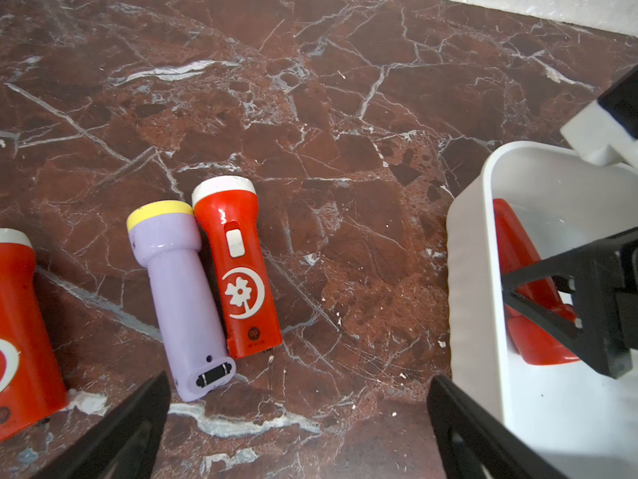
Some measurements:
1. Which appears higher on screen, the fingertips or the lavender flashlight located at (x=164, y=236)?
the lavender flashlight located at (x=164, y=236)
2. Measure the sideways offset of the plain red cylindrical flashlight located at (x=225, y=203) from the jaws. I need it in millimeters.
left by 50 mm
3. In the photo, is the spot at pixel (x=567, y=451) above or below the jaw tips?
below
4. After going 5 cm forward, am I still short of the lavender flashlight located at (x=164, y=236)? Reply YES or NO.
YES
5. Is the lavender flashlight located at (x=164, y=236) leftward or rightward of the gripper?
left
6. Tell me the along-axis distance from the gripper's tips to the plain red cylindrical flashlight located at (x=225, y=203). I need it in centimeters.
12 cm
